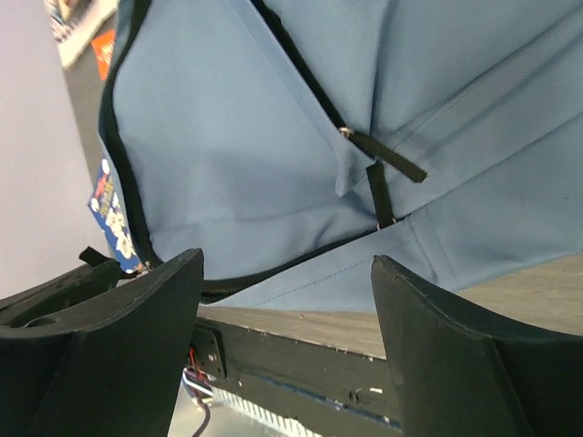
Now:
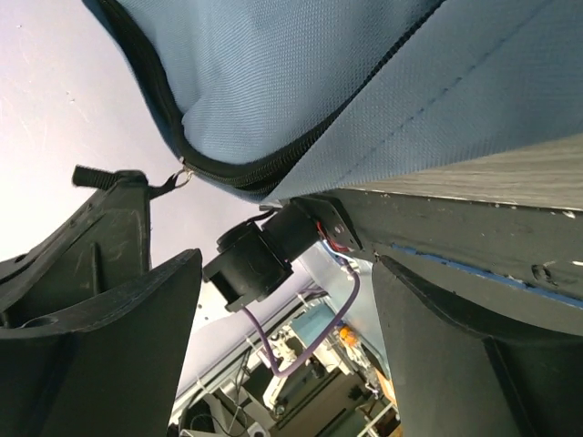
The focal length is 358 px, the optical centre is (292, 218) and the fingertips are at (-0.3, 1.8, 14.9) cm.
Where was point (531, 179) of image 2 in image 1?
[356, 336]
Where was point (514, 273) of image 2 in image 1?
[339, 398]
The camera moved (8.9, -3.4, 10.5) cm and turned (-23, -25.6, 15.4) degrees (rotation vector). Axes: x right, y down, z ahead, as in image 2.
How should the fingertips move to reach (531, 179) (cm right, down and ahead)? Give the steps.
Same point in image 1: (356, 336)
Lens distortion: small, but the point shifts too little to triangulate reliably
Estimated depth ~ 16.2 cm
Right of the camera = (x - centre x) * depth / focal length = (531 - 292) * 16.2 / 358 = 10.8 cm
Down from the camera = (y - centre y) * depth / focal length = (179 - 218) * 16.2 / 358 = -1.8 cm
From the fingertips = (right, down, depth) - fingertips = (10.8, -1.8, 16.2) - (-0.3, 1.8, 14.9) = (11.1, -3.6, 1.3) cm
If I closed now, would that point be between the fingertips? no
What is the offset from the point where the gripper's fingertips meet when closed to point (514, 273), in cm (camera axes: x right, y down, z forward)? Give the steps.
Same point in image 1: (339, 398)
Lens distortion: small
With the camera's turn undone = (339, 398) rotated by (23, 25.6, -15.4) degrees = (543, 216)
Parallax in y = 216 - 273 = -57 px
Pixels from centre = 216 - 218 = -2 px
Depth = (focal length * move down - pixels from centre * move ahead) / parallax = (358 * (-3.4) - (-2) * 10.5) / (-57) = (-1217.2 - (-21)) / (-57) = -1196.2 / (-57) = 21.0 cm
Right of the camera = (x - centre x) * depth / focal length = (514 - 292) * 21.0 / 358 = 13.0 cm
Down from the camera = (y - centre y) * depth / focal length = (273 - 218) * 21.0 / 358 = 3.2 cm
From the fingertips = (right, down, depth) - fingertips = (13.0, 3.2, 21.0) - (-0.3, 1.8, 14.9) = (13.3, 1.4, 6.1) cm
If I closed now, would that point be between the fingertips? no
